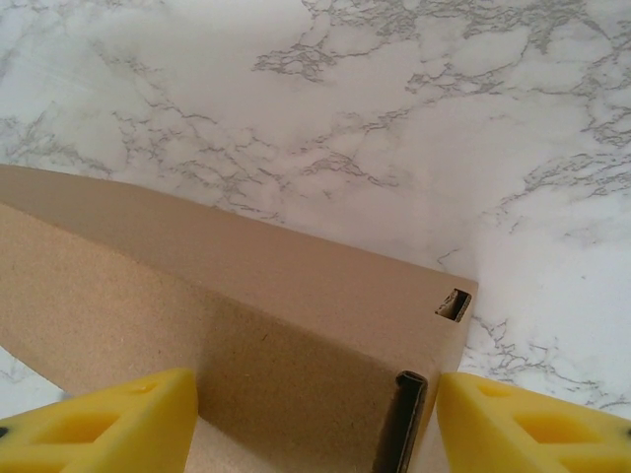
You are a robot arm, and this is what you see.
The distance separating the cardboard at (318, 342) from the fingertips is 2.0 cm.
